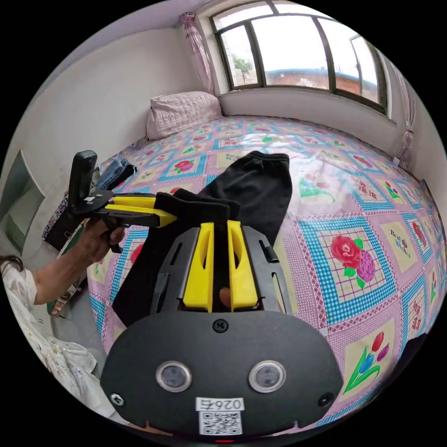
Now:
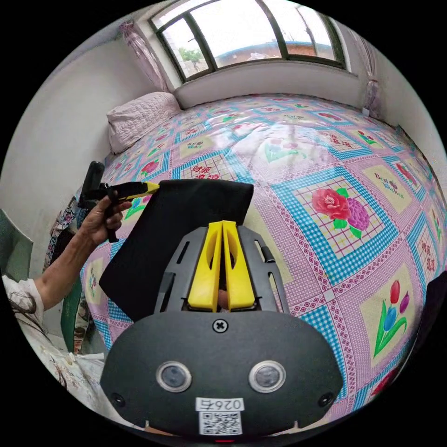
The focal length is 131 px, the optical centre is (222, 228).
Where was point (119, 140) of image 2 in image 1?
[156, 128]
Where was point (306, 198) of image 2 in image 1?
[327, 241]
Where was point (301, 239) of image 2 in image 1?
[314, 278]
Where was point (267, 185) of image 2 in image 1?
[296, 220]
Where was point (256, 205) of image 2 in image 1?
[283, 237]
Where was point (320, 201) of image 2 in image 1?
[337, 247]
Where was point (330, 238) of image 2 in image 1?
[338, 283]
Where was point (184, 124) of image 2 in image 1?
[223, 131]
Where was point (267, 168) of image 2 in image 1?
[299, 203]
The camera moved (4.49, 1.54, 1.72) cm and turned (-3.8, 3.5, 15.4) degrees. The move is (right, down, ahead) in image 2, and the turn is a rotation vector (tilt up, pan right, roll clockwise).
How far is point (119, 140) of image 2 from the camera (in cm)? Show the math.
Same point in image 1: (156, 128)
Lens distortion: too large to triangulate
Depth by eye ≈ 100.7 cm
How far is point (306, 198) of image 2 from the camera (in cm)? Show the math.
Same point in image 1: (327, 241)
Lens distortion: too large to triangulate
Depth by eye ≈ 24.5 cm
